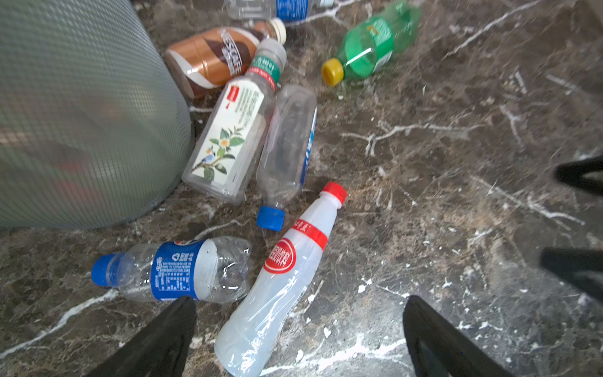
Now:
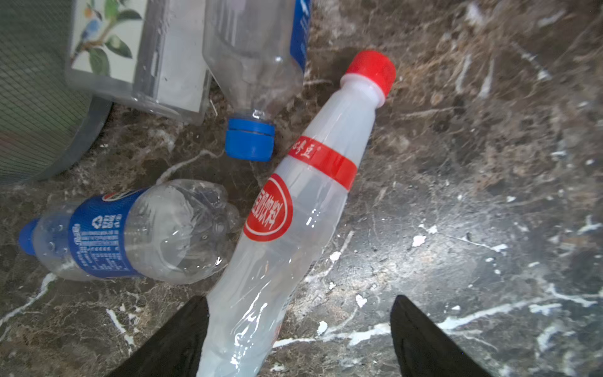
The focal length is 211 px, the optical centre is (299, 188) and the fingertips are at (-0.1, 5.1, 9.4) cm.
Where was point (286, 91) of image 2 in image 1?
[293, 195]
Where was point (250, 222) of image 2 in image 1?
[269, 263]
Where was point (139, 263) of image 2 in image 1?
[199, 284]
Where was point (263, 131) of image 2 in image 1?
[279, 214]
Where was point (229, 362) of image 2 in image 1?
[252, 348]
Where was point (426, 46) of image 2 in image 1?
[361, 181]
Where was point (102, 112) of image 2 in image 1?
[171, 188]
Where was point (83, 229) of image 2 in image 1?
[164, 261]
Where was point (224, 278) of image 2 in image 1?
[249, 298]
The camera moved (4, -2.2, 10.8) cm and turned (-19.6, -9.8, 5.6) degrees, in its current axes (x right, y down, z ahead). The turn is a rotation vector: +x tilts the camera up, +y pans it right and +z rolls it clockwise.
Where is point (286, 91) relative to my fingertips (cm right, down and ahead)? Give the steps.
Match in image 1: (293, 195)
Lens distortion: small
With the camera's turn undone = (293, 195) rotated by (19.6, 9.8, -5.6) degrees = (327, 119)
Disparity in x = 327 - 286 = 41 px
Pixels from centre = 327 - 299 = 28 px
Depth = (focal length × move right - pixels from centre × move ahead) / disparity = (211 × 4 - 28 × 10.8) / 41 = (844 - 302.4) / 41 = 541.6 / 41 = 13.2 cm
Right of the camera ≈ -0.8 cm
Down from the camera ≈ -5.7 cm
From the fingertips = (right, down, depth) - fingertips = (-0.8, -5.7, 13.2) - (-0.1, 5.1, 9.4) = (-0.7, -10.8, 3.8) cm
Would closing now pinch that exact spot? no
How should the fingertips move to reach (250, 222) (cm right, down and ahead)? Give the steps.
Match in image 1: (269, 263)
Lens distortion: small
With the camera's turn undone = (269, 263) rotated by (19.6, 9.8, -5.6) degrees = (310, 188)
Disparity in x = 310 - 250 = 60 px
Pixels from centre = 310 - 299 = 11 px
Depth = (focal length × move right - pixels from centre × move ahead) / disparity = (211 × 4 - 11 × 10.8) / 60 = (844 - 118.8) / 60 = 725.2 / 60 = 12.1 cm
Right of the camera ≈ -2.8 cm
Down from the camera ≈ 1.8 cm
From the fingertips = (right, down, depth) - fingertips = (-2.8, 1.8, 12.1) - (-0.1, 5.1, 9.4) = (-2.7, -3.3, 2.7) cm
Would closing now pinch that exact spot? no
